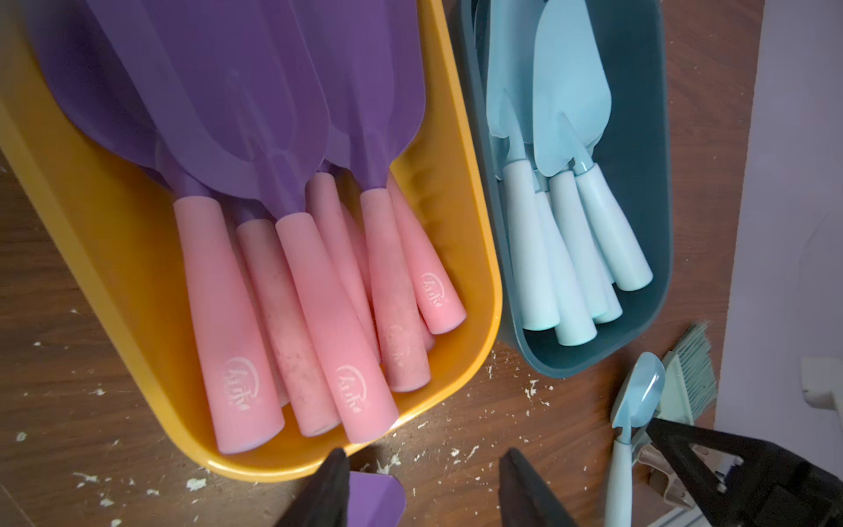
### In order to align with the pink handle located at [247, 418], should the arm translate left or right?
left

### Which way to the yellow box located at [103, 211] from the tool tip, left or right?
left

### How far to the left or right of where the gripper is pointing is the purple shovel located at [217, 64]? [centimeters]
8.7 to the left

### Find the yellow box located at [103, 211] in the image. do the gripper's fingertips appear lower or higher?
lower

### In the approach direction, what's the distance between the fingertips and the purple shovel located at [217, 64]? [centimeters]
8.9

